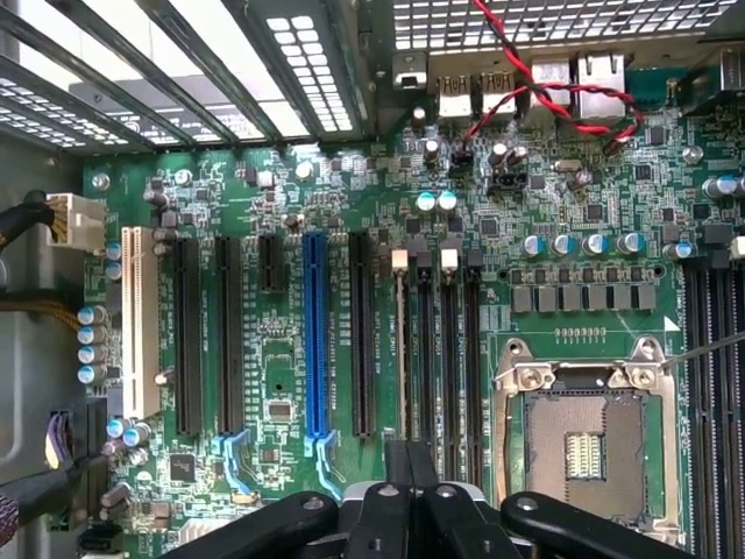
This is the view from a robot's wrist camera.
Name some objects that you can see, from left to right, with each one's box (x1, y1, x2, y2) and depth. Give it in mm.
- white power connector: [47, 193, 106, 254], 204 mm
- green computer motherboard: [84, 107, 745, 558], 202 mm

